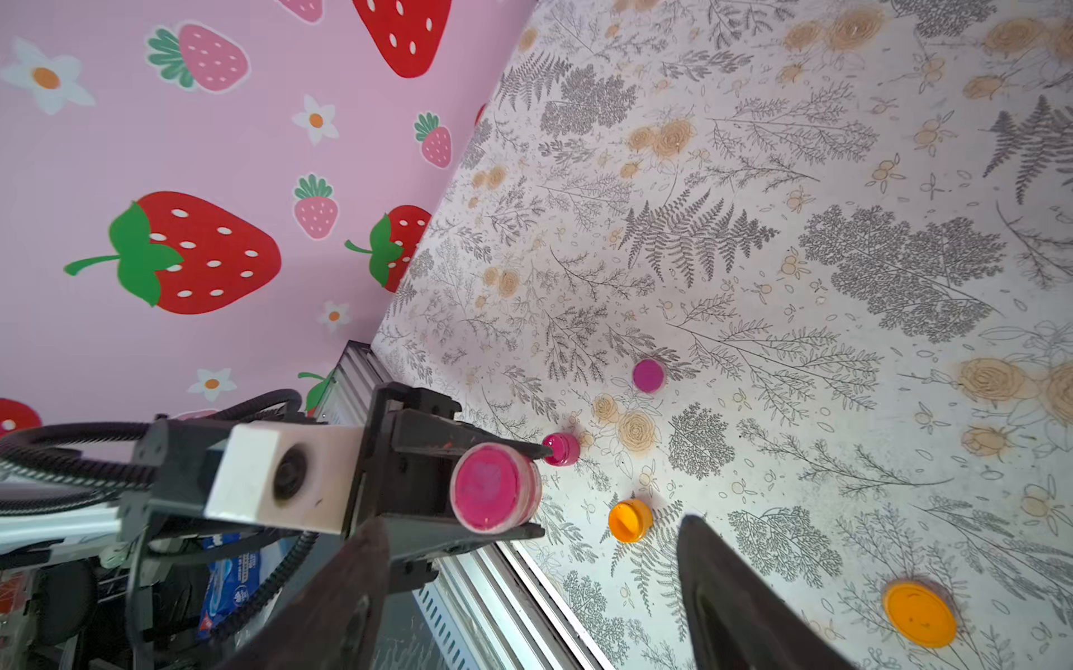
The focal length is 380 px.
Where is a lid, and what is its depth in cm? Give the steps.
Location: (490, 493)
Opposite edges: (453, 487), (518, 487)
Size in the image = 518 - 453 = 65 px
Physical size ≈ 2.7 cm
Depth = focal length * physical size / size in the image = 380 * 2.7 / 65 = 15.8 cm
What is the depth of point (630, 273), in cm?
42.7
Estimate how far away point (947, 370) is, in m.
0.27
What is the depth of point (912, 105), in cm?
31.1
